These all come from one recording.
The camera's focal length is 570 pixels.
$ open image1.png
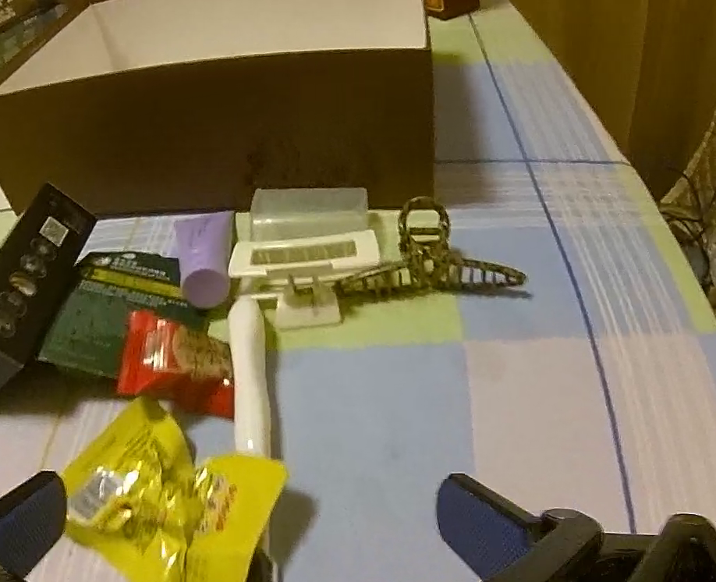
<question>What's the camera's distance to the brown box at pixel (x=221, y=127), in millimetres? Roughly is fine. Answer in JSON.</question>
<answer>{"value_mm": 357}</answer>
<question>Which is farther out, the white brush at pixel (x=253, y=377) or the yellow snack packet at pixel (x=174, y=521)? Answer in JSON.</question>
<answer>{"value": "white brush"}</answer>
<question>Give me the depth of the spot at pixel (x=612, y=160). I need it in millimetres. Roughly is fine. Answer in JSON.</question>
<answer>{"value_mm": 427}</answer>
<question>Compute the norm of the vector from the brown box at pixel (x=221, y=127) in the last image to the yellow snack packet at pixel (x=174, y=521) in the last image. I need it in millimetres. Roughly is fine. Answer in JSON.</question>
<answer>{"value_mm": 243}</answer>
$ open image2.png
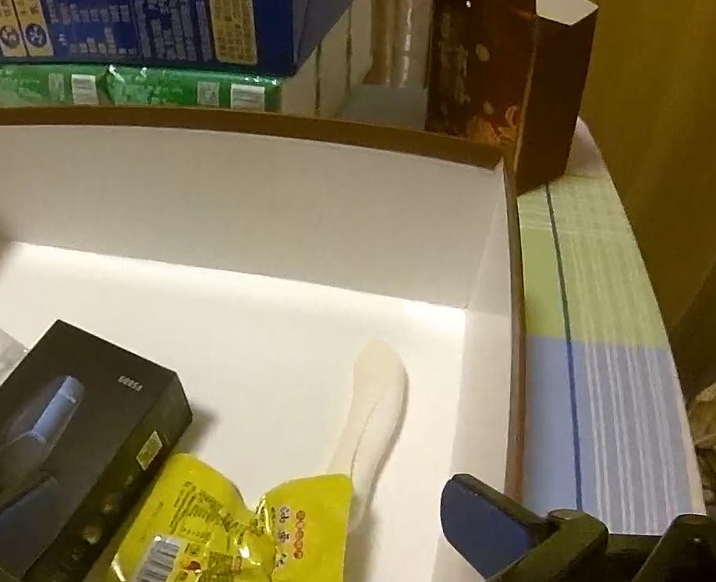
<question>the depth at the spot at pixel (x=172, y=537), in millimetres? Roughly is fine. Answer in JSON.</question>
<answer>{"value_mm": 235}</answer>
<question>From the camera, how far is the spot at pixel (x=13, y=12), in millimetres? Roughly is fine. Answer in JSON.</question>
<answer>{"value_mm": 336}</answer>
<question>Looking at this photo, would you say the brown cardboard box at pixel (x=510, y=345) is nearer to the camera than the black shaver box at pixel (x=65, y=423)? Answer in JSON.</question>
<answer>{"value": true}</answer>
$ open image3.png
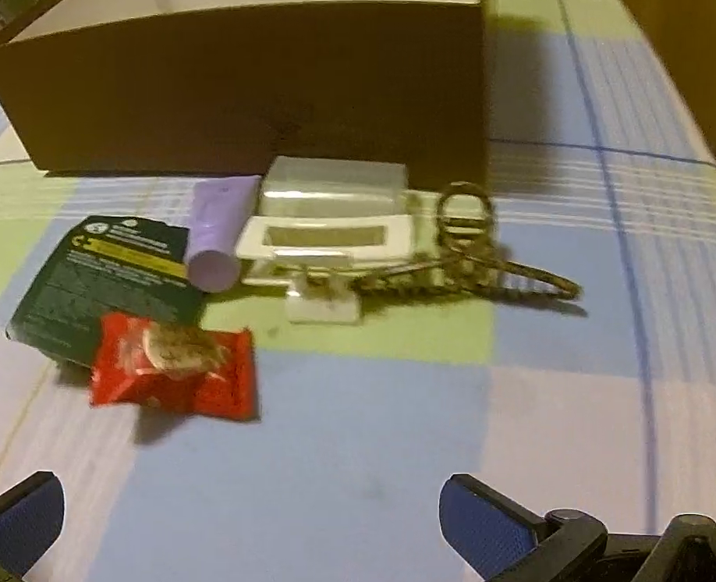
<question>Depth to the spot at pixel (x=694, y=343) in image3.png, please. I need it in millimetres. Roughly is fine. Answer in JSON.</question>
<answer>{"value_mm": 250}</answer>
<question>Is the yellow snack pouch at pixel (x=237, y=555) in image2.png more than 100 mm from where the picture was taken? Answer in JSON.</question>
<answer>{"value": true}</answer>
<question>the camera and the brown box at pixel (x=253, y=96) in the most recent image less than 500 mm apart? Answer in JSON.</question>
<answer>{"value": true}</answer>
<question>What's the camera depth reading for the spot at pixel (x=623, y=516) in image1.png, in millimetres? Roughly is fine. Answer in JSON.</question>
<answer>{"value_mm": 232}</answer>
